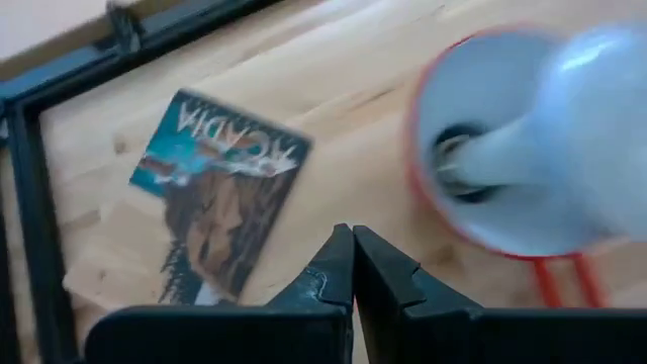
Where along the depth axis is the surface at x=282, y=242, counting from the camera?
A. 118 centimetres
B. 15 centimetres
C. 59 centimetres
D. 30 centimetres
D.
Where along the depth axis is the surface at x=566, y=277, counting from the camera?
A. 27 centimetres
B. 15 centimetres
A.
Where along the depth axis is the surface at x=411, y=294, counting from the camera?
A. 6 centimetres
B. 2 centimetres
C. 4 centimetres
A.
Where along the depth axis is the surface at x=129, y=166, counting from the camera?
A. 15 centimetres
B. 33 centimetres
B.
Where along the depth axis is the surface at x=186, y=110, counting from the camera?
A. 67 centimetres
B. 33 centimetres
B.
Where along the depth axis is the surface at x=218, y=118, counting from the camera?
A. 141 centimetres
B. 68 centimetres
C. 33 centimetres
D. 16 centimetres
C.
